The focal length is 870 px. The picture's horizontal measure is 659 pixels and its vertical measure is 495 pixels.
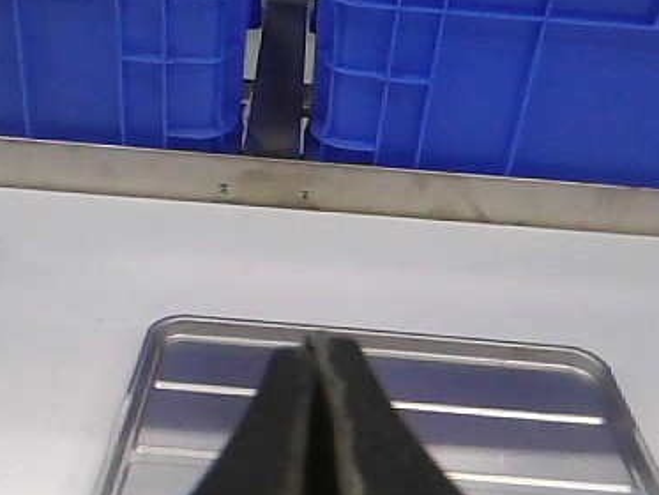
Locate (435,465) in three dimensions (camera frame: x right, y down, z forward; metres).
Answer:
(0.010, 0.020, 0.083)

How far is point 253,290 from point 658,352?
22.7cm

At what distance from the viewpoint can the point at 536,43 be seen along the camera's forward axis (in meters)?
0.543

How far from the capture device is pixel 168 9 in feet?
1.747

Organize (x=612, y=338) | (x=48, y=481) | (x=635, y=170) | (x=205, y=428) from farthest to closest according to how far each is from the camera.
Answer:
(x=635, y=170), (x=612, y=338), (x=205, y=428), (x=48, y=481)

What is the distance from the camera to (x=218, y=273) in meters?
0.521

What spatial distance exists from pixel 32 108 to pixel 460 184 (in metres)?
0.295

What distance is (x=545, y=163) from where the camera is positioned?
1.967 feet

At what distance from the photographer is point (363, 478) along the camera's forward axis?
8.3 centimetres

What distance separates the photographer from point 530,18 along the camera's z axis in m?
0.531

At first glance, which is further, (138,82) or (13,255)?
(138,82)

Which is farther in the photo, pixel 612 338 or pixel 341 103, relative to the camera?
pixel 341 103

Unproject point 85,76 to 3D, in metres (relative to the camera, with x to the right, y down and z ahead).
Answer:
(-0.161, -0.112, 0.562)

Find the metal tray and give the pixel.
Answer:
(509, 444)

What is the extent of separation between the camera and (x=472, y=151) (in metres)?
0.596

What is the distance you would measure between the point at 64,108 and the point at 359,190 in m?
0.208

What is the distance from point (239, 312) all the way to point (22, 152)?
21.1 centimetres

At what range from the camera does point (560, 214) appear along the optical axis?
1.999 feet
